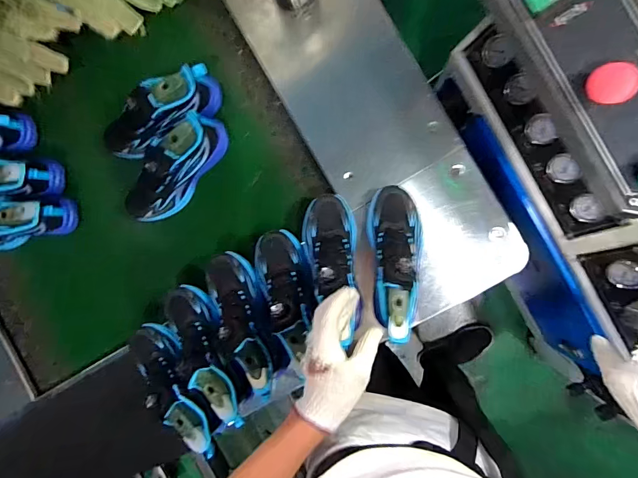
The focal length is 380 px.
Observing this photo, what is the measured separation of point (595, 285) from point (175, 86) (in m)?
0.84

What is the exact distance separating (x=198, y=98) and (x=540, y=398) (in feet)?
4.62

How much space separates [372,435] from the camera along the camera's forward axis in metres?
0.48

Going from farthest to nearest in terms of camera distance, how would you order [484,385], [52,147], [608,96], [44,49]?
[484,385] → [52,147] → [44,49] → [608,96]

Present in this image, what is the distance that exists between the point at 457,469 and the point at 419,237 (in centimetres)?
34.1

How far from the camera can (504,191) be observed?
797 millimetres

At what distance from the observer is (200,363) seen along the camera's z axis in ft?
2.06

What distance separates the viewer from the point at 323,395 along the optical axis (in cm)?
45.4

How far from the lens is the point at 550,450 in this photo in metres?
1.31

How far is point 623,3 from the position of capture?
39.3 centimetres

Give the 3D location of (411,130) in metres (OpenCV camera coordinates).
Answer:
(0.166, -0.195, 0.678)

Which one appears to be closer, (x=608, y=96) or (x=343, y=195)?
(x=608, y=96)

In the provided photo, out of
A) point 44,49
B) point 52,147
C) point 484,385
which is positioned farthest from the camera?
point 484,385

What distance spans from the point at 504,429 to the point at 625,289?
3.120 ft

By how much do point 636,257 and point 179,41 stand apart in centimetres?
93.2

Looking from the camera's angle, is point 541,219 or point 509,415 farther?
point 509,415

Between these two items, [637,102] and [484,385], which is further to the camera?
[484,385]

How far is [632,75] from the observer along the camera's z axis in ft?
1.25

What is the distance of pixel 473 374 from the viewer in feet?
4.26

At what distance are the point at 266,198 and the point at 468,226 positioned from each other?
15.14 inches

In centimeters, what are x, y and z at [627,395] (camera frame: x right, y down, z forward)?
(35.0, 17.8, 43.2)

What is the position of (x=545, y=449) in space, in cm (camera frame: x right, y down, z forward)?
(78.6, 73.3, 131.9)

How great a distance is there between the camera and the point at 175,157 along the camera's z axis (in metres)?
0.66
